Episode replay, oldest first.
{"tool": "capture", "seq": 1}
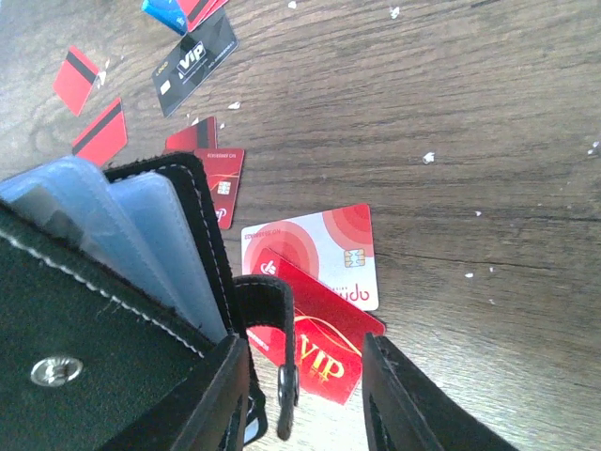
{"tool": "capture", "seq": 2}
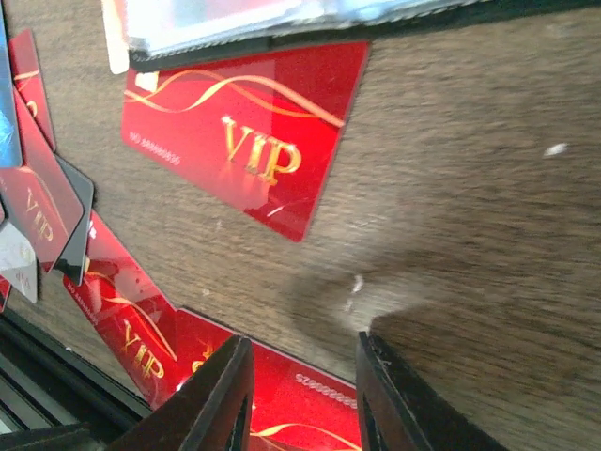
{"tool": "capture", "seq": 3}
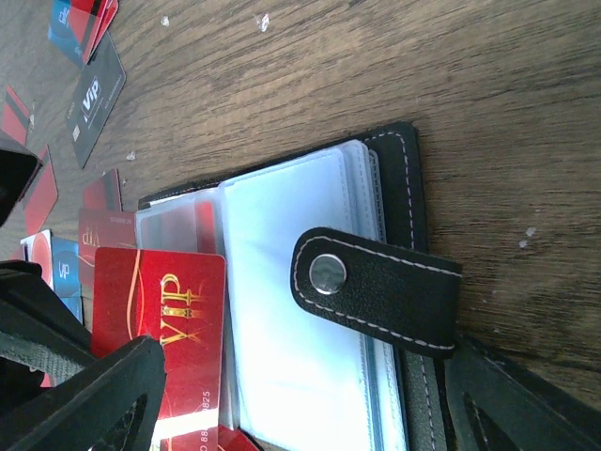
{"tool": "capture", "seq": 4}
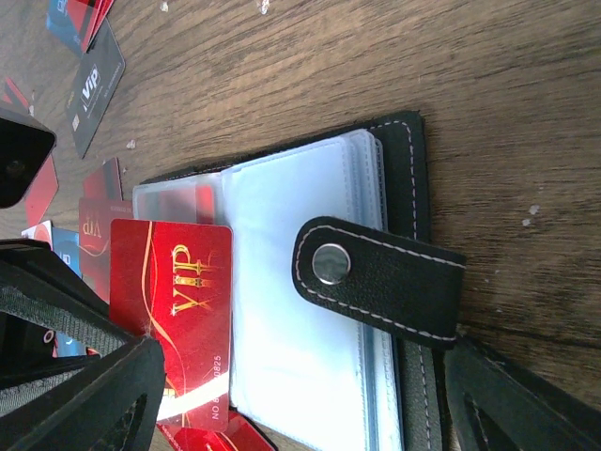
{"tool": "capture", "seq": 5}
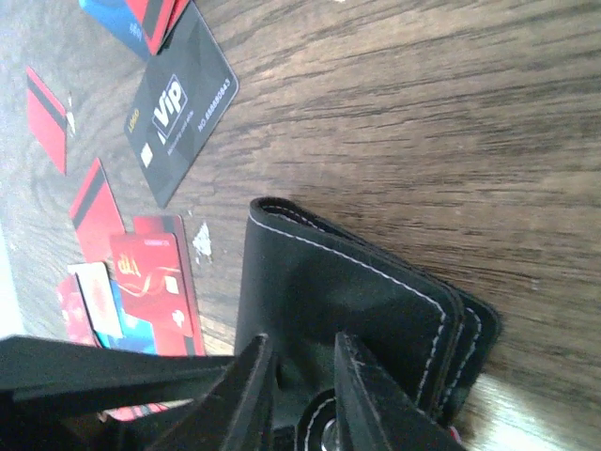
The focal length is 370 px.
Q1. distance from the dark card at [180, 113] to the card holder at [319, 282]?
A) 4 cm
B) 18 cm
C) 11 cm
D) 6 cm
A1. C

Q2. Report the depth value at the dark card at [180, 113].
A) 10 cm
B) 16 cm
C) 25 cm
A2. B

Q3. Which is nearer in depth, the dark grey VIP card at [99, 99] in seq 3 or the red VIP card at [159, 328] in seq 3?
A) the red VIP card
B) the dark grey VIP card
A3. A

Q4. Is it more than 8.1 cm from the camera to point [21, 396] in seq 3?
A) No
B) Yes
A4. B

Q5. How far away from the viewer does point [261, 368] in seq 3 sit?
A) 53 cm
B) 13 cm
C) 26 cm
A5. B

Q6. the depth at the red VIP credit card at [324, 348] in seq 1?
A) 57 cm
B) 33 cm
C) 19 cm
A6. C

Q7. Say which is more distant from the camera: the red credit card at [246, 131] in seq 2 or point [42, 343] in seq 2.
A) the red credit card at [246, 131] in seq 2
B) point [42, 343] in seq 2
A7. B

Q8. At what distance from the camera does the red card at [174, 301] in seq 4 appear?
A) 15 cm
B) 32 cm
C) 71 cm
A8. A

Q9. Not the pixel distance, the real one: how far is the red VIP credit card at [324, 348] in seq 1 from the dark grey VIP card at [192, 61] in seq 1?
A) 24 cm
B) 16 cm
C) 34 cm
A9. A

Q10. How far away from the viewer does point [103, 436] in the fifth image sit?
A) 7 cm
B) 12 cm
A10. B

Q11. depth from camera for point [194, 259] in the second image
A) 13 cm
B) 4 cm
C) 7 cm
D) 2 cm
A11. A

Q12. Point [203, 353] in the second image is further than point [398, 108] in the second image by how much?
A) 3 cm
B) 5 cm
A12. B

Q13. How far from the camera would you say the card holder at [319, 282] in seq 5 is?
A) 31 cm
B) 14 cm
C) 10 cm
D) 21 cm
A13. C

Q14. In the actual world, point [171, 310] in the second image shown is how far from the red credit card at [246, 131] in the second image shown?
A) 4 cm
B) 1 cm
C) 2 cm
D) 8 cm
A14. D

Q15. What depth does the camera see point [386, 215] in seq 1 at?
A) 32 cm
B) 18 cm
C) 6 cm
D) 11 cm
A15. B

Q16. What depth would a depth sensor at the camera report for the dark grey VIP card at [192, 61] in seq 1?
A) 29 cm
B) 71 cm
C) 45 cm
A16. A

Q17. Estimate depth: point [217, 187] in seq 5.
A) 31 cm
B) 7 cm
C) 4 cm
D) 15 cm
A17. D

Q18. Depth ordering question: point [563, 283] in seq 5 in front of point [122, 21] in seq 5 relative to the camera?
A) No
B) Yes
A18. B

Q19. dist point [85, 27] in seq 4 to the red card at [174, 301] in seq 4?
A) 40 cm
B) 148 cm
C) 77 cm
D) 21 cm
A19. D

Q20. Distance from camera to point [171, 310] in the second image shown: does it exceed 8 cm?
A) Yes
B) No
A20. A

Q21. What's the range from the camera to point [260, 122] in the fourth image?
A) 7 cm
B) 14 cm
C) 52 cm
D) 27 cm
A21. B

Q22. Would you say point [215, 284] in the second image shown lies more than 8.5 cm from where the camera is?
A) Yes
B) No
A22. A

